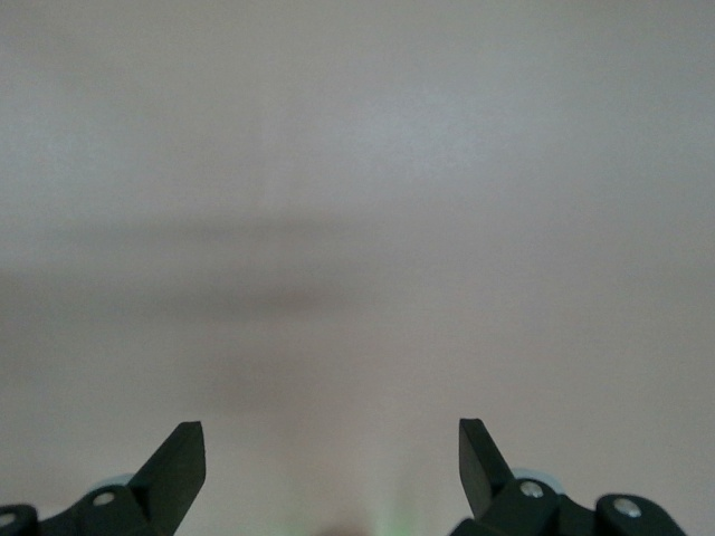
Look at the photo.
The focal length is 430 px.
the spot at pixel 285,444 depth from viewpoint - 68.2 centimeters
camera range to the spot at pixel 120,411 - 66.8 centimeters
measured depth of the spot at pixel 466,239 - 61.4 centimeters
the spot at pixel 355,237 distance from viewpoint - 61.3 centimeters
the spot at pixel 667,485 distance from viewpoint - 70.2 centimeters
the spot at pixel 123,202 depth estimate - 60.0 centimeters
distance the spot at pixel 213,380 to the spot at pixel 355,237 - 30.9 centimeters
